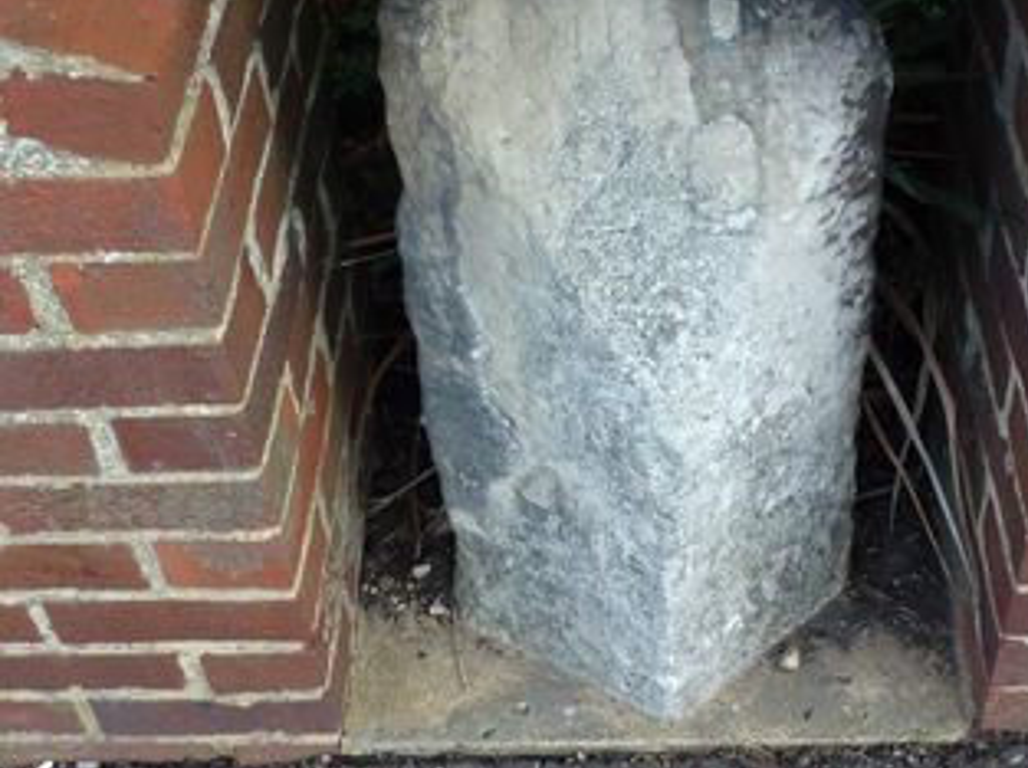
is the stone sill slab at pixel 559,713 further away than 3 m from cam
nope
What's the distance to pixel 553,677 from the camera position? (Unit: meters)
~1.74 m
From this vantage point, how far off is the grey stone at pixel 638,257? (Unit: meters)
~1.50 m
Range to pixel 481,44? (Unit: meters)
~1.50 m
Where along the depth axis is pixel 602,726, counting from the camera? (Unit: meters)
~1.70 m
